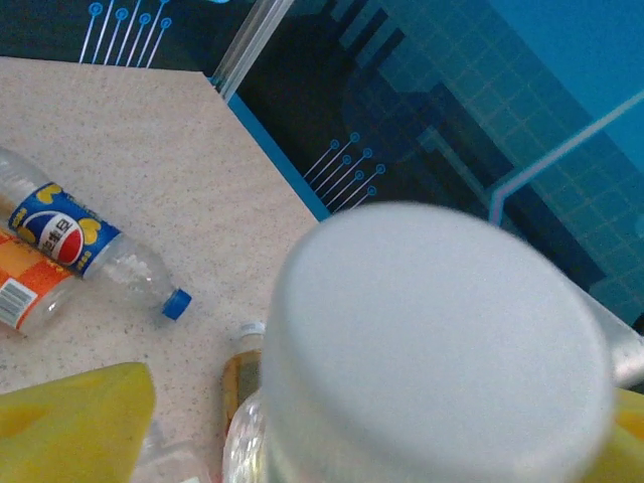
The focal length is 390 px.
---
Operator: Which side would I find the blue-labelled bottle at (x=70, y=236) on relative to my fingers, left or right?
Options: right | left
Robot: left
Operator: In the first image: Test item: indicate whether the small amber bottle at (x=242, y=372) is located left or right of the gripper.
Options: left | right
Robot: left
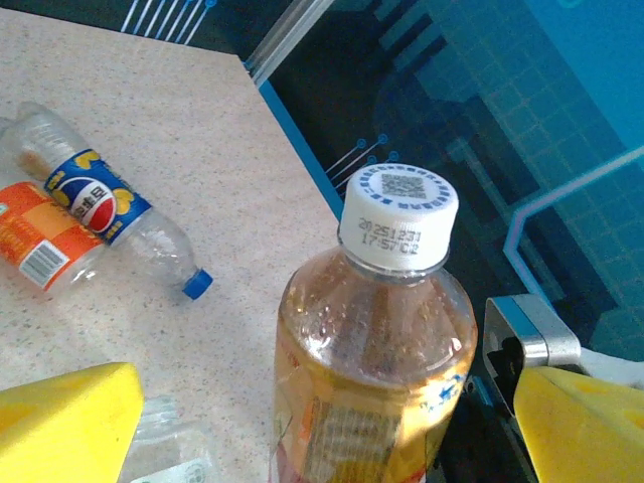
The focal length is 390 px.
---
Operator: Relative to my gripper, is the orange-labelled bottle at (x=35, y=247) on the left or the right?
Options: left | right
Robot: left
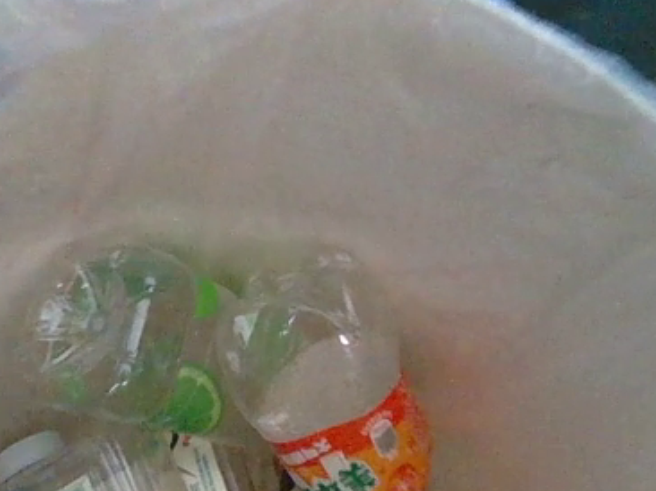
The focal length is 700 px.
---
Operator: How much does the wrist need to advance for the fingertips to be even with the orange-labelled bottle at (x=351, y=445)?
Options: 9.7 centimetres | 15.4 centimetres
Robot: 9.7 centimetres
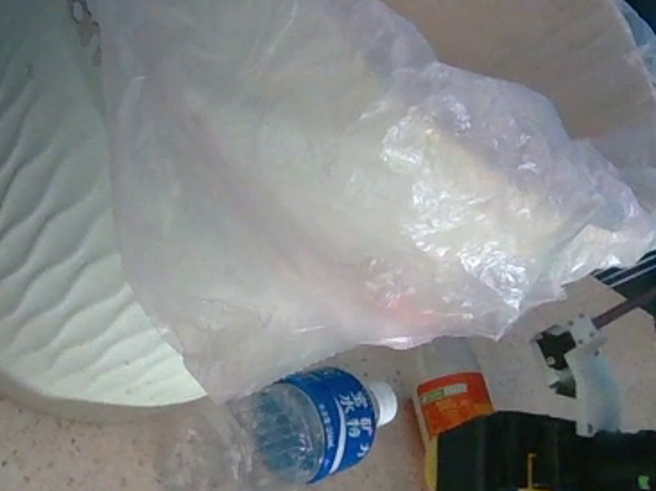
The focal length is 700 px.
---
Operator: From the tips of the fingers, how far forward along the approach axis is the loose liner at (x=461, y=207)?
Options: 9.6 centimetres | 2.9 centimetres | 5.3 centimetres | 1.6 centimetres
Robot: 5.3 centimetres
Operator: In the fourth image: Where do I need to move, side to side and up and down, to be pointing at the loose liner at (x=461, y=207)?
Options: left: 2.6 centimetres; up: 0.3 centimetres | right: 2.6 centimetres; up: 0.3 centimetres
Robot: right: 2.6 centimetres; up: 0.3 centimetres
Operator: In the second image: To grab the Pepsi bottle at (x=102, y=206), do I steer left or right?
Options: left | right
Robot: left
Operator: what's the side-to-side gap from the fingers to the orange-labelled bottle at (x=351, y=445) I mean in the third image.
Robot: right: 0.9 centimetres
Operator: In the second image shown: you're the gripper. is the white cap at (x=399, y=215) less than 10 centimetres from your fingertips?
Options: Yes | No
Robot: Yes
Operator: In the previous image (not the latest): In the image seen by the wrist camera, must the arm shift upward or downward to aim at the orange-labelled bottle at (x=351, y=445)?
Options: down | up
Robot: down
